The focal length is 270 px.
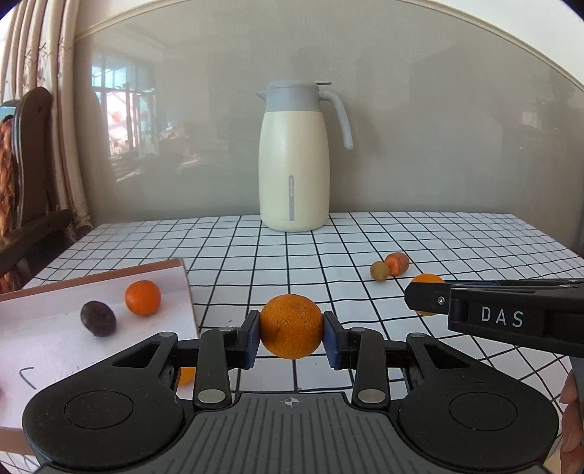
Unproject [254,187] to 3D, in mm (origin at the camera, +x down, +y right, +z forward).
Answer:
(-143, -82, 584)

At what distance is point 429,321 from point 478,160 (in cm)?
55.3

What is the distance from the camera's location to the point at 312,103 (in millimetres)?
408

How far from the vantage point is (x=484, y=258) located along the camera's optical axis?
37.9cm

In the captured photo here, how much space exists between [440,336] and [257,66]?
0.576m

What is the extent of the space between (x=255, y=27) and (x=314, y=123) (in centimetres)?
29.0

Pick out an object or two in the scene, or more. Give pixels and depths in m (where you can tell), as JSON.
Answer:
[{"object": "orange ball", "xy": [426, 279]}, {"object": "reddish fruit", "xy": [397, 264], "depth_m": 0.334}, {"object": "checked table", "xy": [255, 247], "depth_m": 0.434}, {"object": "cream jug", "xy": [294, 160], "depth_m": 0.430}, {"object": "open box", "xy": [180, 292], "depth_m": 0.303}, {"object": "dark fruit", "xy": [98, 318], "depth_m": 0.219}]

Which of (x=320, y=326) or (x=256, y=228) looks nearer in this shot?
(x=320, y=326)

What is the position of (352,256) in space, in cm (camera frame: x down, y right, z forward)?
(0.7, 9.0, 40.1)

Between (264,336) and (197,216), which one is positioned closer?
(264,336)

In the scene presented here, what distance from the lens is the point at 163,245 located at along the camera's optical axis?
0.445 meters

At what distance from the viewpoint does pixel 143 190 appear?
573 millimetres

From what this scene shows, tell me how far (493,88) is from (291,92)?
0.568 m

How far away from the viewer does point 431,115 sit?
0.519 meters

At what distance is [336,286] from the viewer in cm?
33.0

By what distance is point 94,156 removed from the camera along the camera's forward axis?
52.6cm

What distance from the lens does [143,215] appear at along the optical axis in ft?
1.961

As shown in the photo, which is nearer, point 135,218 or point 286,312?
point 286,312
